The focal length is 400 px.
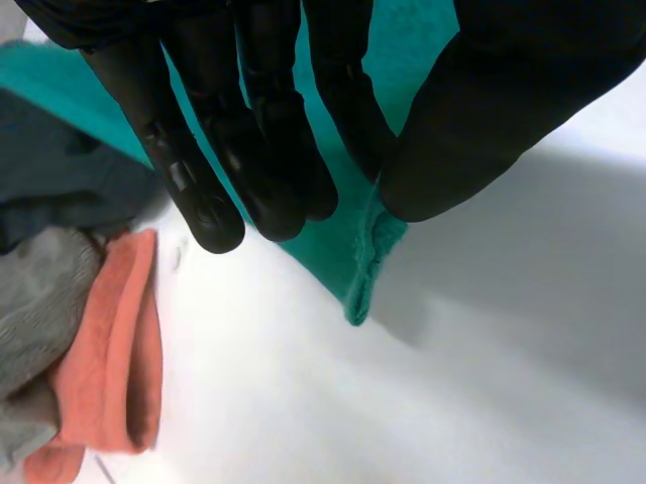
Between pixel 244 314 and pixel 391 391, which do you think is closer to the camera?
pixel 391 391

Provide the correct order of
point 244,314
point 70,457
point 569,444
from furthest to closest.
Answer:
point 70,457 > point 244,314 > point 569,444

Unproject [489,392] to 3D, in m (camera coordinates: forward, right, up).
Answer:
(0.166, 0.070, -0.062)

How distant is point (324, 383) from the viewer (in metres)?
0.207

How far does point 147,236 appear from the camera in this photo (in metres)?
0.297

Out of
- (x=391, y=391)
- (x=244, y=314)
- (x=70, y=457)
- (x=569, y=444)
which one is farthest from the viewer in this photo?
(x=70, y=457)

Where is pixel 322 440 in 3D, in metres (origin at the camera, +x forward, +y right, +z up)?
(0.203, -0.001, -0.100)

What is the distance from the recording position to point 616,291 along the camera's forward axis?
15.0cm

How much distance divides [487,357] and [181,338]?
19.5 centimetres

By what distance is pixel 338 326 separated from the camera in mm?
207

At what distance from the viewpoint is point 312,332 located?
215 mm

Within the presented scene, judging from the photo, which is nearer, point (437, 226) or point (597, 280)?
point (597, 280)

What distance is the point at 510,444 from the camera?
0.160 metres

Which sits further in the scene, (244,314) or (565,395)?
(244,314)

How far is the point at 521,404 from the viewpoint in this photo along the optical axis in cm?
16.0

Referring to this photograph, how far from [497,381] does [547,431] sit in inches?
0.97

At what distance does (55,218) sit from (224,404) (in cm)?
20.9

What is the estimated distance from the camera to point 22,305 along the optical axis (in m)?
0.307

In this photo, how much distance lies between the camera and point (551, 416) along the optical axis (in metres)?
0.155

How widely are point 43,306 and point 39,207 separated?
3.08 inches

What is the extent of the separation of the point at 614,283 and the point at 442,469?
104mm

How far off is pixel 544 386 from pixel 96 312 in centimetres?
29.6

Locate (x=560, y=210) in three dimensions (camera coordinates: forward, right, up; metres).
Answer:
(0.161, 0.097, 0.014)
